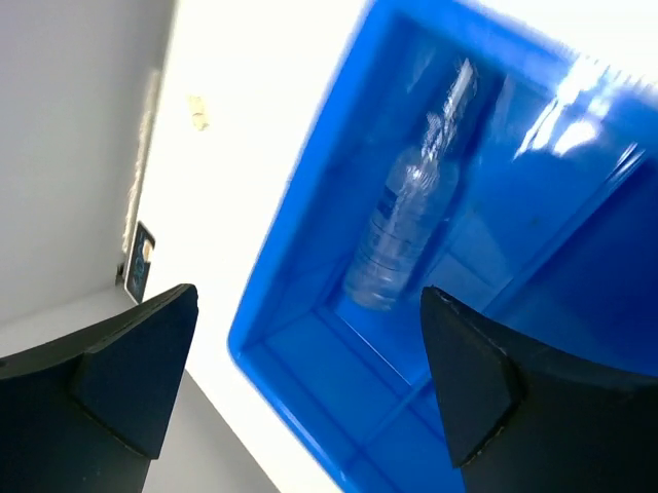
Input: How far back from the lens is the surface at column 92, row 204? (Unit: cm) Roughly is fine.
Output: Somewhere near 42 centimeters.
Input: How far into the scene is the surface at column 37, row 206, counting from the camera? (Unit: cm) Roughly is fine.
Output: Roughly 38 centimeters.
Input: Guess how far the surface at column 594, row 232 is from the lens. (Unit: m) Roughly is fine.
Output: Roughly 0.17 meters from the viewpoint.
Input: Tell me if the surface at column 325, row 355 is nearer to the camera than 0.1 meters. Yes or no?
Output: no
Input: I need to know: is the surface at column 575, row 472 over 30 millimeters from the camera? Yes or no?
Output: yes
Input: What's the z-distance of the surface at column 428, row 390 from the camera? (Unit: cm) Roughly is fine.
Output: About 24 centimeters from the camera.
